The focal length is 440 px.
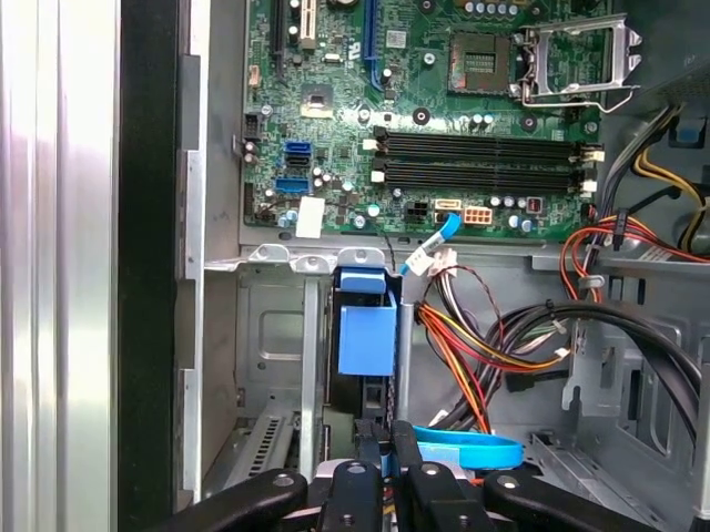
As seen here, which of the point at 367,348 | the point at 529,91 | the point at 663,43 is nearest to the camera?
the point at 367,348

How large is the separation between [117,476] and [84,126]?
0.856ft

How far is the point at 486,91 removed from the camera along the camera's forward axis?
0.980 feet

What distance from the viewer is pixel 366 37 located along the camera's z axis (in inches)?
11.30

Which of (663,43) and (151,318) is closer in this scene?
(151,318)

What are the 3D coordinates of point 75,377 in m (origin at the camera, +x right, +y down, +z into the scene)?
(-0.208, 0.079, 0.323)

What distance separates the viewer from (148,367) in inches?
5.86

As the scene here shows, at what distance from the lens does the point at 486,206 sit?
0.996 ft

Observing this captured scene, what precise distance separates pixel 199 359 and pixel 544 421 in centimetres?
27.8

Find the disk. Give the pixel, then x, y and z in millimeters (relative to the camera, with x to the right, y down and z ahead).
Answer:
(365, 333), at (4, 23, 166)

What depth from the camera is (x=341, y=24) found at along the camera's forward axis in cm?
29.6

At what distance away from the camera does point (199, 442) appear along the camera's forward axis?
0.516ft

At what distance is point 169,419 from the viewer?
150 millimetres

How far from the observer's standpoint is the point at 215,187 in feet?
0.82

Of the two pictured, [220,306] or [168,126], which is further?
[220,306]

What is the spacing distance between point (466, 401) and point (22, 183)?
1.112ft

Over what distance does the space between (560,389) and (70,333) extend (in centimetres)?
36.8

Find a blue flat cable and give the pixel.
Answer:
[466, 449]

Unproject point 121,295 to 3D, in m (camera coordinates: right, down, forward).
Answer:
(-0.079, 0.008, 0.146)
